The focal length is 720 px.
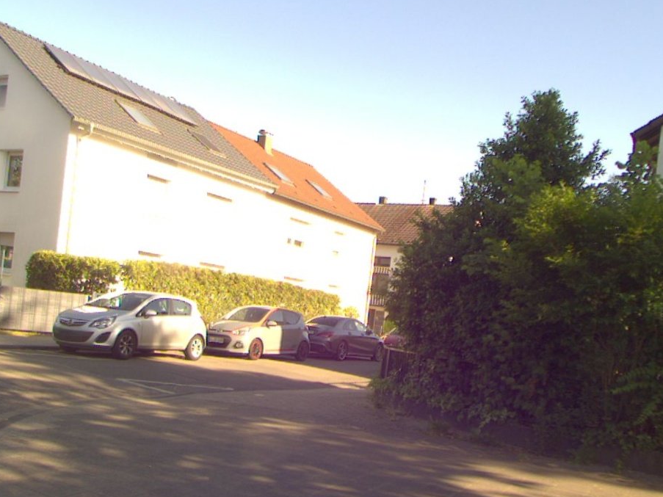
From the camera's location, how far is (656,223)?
7679 mm

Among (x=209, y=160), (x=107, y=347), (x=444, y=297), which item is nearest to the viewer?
(x=444, y=297)

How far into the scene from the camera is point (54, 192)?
24.0 m

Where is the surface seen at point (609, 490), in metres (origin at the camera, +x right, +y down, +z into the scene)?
(2.70, 2.26, 6.87)

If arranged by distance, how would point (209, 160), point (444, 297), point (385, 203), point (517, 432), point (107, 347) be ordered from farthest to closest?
1. point (385, 203)
2. point (209, 160)
3. point (107, 347)
4. point (444, 297)
5. point (517, 432)

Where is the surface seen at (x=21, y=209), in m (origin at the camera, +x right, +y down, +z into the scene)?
(-10.60, -1.26, 24.81)

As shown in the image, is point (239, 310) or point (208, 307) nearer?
point (239, 310)

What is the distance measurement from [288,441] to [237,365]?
1018 cm

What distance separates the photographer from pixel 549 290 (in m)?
8.45

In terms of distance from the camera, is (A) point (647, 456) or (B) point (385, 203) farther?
(B) point (385, 203)

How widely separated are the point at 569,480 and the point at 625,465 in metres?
0.90

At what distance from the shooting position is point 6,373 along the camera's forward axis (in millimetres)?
10969

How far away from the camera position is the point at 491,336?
362 inches

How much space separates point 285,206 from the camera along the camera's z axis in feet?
113

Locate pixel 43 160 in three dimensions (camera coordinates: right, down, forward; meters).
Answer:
(-9.65, -2.81, 24.51)

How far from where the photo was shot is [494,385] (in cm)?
897

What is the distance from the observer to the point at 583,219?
8.12 meters

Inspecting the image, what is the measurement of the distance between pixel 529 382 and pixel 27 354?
10.3 m

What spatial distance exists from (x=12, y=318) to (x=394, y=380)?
10.9 meters

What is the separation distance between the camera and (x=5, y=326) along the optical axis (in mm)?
17474

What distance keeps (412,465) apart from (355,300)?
33316 mm

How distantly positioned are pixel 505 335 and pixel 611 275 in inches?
57.9

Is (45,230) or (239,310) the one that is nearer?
(239,310)
